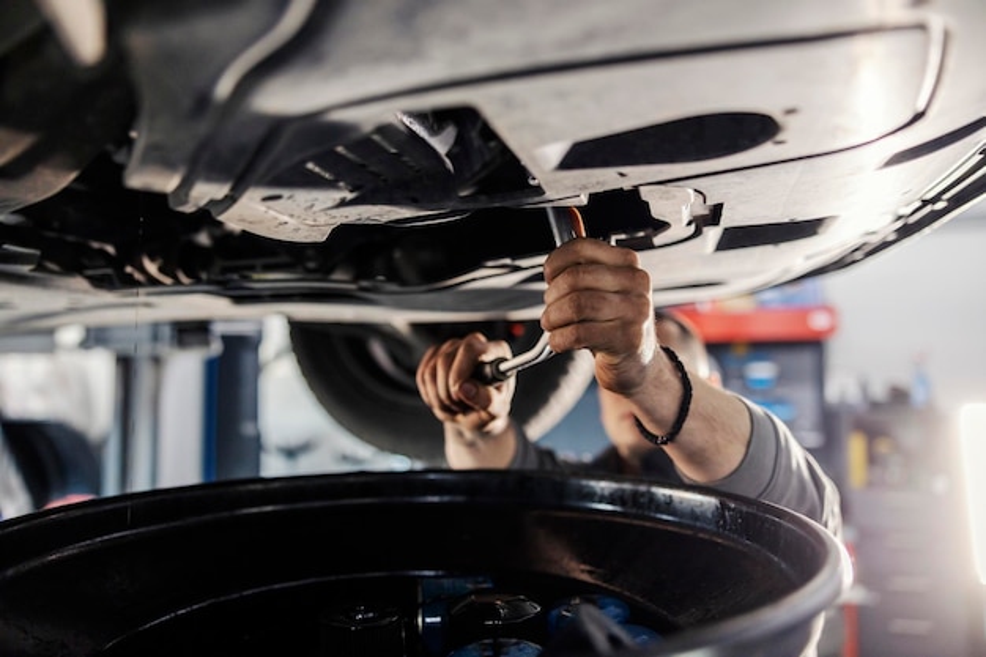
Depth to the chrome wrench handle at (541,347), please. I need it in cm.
89.9
